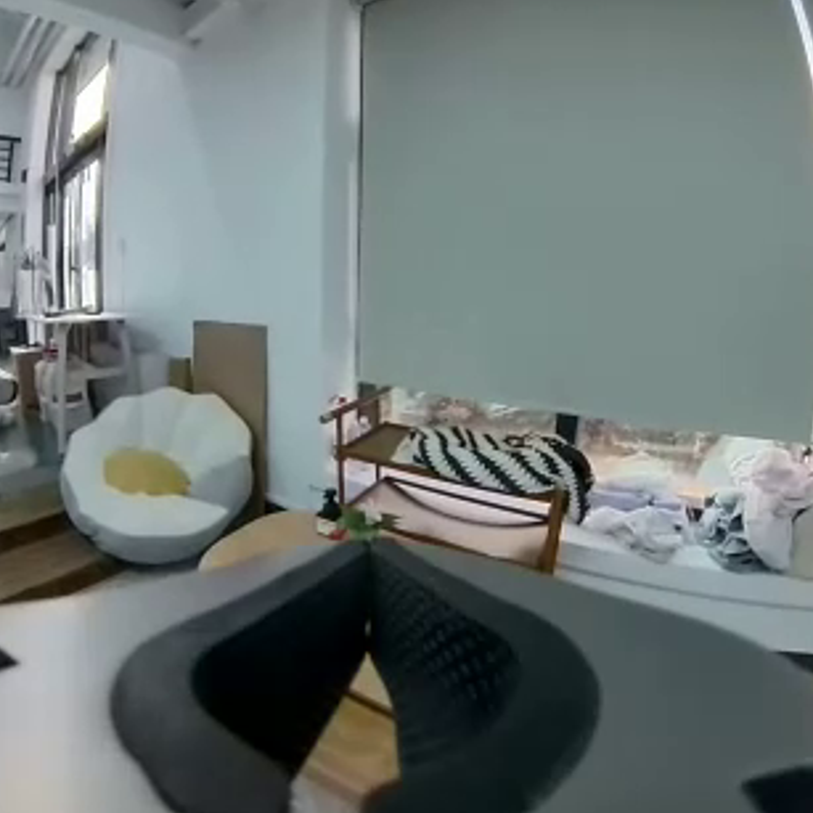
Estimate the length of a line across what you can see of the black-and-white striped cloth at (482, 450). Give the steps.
Real size ≈ 50.1 cm
Edge pixels: (418, 429), (589, 486)
Apparent size = √((589 − 418)² + (486 − 429)²) = 180 px
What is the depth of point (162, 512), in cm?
144.8
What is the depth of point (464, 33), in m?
1.318
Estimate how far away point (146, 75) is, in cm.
226.2
